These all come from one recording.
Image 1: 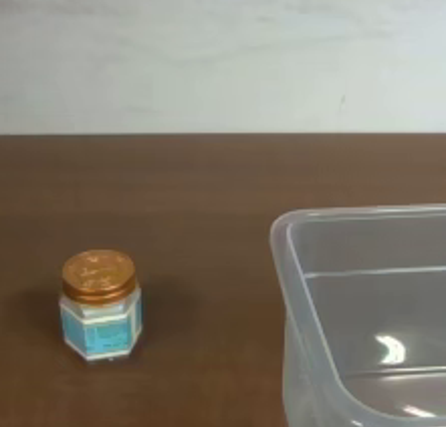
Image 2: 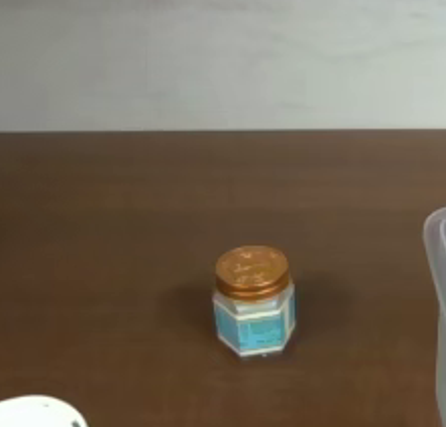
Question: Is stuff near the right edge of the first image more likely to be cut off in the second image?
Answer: yes

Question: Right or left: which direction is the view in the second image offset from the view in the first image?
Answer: left

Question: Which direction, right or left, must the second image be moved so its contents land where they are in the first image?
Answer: left

